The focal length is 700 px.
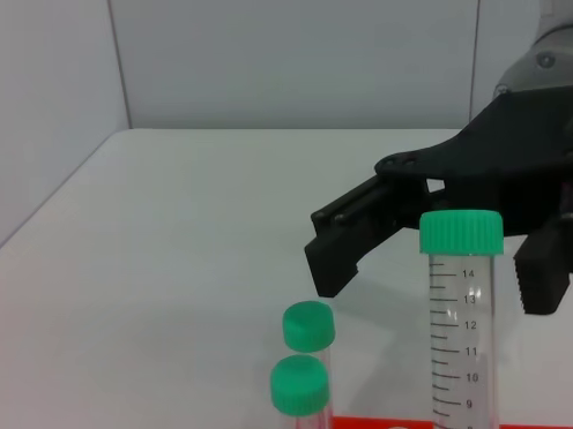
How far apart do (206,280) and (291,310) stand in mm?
237

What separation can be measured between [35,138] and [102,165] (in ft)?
0.33

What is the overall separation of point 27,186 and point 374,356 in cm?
33.4

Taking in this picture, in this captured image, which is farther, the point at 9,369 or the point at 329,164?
the point at 329,164

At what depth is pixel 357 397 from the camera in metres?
0.41

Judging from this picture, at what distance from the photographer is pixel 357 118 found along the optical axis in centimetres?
77.3

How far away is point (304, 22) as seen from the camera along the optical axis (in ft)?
2.38

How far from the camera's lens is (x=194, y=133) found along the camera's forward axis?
0.77 meters

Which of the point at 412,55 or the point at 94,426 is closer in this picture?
the point at 94,426

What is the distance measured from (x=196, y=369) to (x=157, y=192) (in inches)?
9.82

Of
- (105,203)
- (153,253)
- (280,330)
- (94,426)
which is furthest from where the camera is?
(105,203)

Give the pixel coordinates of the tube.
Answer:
(460,340)

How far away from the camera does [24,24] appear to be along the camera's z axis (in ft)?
1.89

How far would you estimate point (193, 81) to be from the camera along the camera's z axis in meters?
0.77

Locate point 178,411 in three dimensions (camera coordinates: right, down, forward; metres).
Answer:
(-0.061, 0.112, 0.402)

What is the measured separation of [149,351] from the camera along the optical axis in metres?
0.45

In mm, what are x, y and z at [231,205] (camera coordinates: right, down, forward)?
(-48, -8, 617)

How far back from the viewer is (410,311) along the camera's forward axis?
0.48 meters
